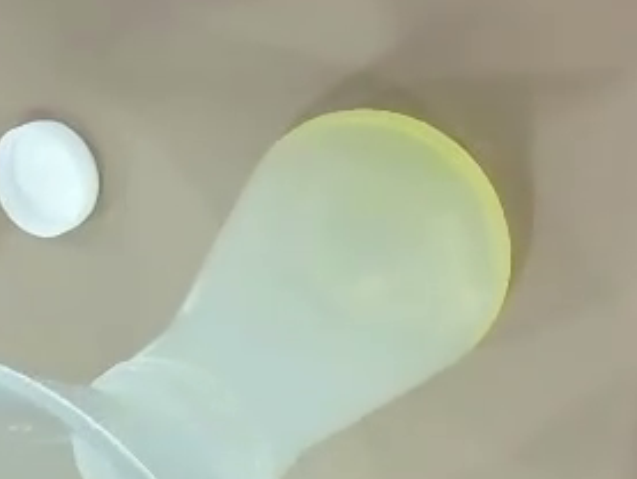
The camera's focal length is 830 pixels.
Could you tell me how far apart the spot at pixel (127,344) and the spot at pixel (461,265) really are, in m? Roughly is fine. Tell me briefly. approx 0.18 meters
Guess how far the spot at pixel (127,344) is from the lens. (in m) Roughly is fine. Tell me briefly. 0.39 meters.
So how far away from us is the spot at pixel (461,265) in this picture, in m? Roughly is fine. Answer in a sentence. It's 0.29 meters away.
Say the depth of the spot at pixel (352,40). (in m) Roughly is fine. Tell me briefly. About 0.30 meters.
What's the camera's distance to the spot at pixel (624,17), in m? Roughly is fine. Tell me briefly. About 0.27 meters.
Need the closer of the spot at pixel (21,210) and the spot at pixel (415,139) to the camera. Answer in a sentence. That would be the spot at pixel (415,139).
dist the spot at pixel (21,210) to the spot at pixel (610,249), in m? Roughly is fine. Tell me briefly. Straight line: 0.26 meters.
